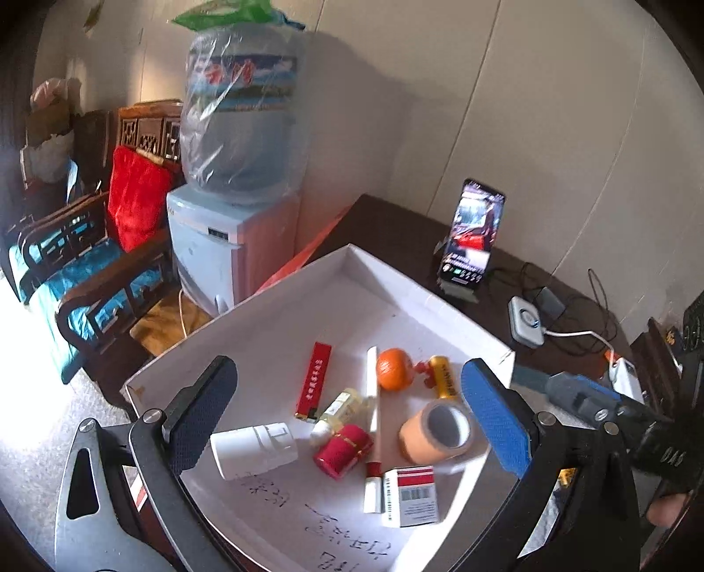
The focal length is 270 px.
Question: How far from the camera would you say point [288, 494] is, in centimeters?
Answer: 15.9 centimeters.

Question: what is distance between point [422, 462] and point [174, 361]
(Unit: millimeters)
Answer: 223 millimeters.

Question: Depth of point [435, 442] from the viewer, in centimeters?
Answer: 17.1 centimeters.

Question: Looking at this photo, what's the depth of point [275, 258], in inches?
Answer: 26.8 inches.

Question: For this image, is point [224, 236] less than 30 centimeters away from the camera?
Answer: Nope.

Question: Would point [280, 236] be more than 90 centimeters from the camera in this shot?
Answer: Nope.

